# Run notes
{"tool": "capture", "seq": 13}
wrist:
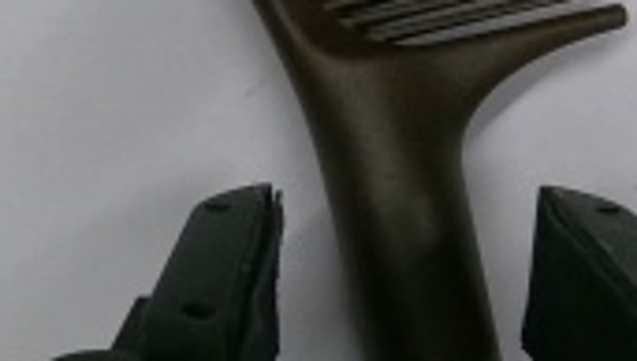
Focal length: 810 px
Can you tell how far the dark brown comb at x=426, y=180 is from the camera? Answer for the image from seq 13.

~101 millimeters

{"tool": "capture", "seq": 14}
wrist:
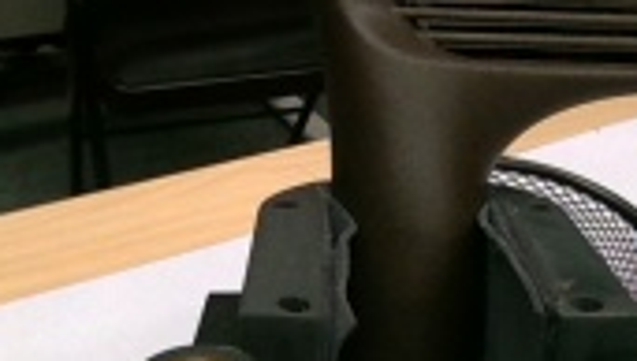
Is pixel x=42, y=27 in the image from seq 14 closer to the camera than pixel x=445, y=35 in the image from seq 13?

no

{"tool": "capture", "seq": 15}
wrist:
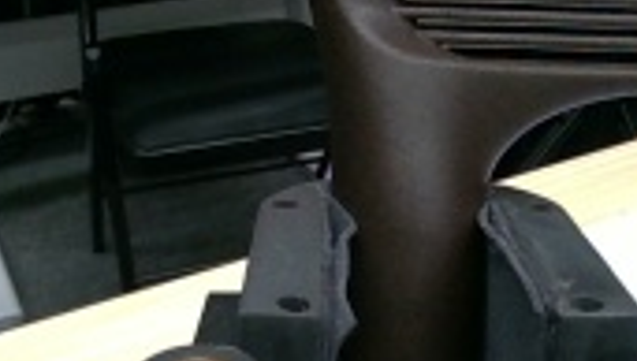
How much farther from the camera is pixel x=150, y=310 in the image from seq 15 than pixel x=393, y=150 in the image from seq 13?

317 millimeters

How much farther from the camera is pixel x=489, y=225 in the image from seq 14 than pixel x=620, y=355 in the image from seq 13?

21 millimeters

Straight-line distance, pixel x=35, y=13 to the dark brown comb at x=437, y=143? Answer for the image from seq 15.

~1781 millimeters

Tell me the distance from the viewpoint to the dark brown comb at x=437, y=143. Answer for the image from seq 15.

~97 millimeters

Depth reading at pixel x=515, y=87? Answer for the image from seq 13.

~118 millimeters

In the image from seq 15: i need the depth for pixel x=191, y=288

~438 millimeters

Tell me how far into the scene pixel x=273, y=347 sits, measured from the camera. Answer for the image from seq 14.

~77 millimeters

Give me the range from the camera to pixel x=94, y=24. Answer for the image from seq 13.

~121 millimeters

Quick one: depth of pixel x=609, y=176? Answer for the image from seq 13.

~118 millimeters

